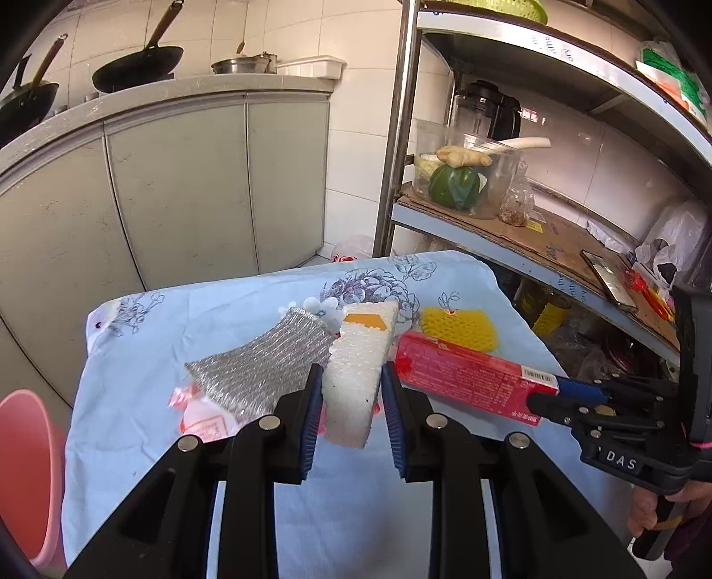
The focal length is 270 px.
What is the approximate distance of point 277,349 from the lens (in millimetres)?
210

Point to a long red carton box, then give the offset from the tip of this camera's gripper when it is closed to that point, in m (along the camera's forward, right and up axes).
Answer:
[467, 379], offset (0.053, 0.083, -0.021)

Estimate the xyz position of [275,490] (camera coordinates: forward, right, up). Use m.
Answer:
(0.152, -0.054, -0.129)

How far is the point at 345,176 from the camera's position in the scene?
0.97 metres

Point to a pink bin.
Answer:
[27,468]

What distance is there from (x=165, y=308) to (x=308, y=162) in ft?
2.65

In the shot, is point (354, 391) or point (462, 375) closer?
point (354, 391)

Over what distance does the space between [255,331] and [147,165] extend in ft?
1.71

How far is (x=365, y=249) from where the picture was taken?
98.6 cm

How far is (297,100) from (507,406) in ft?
3.08

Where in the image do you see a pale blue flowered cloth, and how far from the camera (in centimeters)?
[223, 312], 26.7 centimeters

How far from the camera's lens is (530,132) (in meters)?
0.54

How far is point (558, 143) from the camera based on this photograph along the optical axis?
1.666 feet

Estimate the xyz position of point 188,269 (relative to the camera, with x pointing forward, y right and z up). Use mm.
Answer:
(660, -460, 94)

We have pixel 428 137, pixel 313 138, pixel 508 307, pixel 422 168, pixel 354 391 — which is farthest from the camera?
pixel 313 138

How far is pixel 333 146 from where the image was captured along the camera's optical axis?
917mm

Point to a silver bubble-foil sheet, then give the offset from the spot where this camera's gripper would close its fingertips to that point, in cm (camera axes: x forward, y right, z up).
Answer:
(263,365), offset (5.8, -6.6, -1.1)

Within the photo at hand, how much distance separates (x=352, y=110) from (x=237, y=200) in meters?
0.51

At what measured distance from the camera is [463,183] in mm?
423

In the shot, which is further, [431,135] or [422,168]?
[422,168]

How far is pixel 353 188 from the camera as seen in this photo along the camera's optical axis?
38.70 inches
